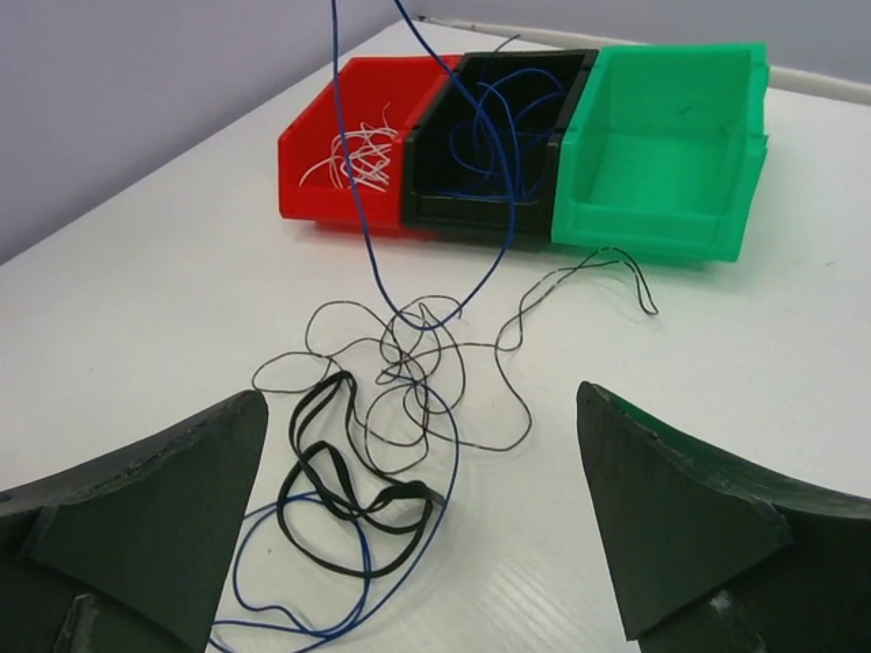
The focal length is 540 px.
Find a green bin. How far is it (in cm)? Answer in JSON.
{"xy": [667, 142], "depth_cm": 46.2}
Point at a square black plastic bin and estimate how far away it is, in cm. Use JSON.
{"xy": [449, 197], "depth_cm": 40.3}
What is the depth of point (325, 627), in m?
0.269
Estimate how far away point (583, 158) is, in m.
0.384
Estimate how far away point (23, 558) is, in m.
0.063
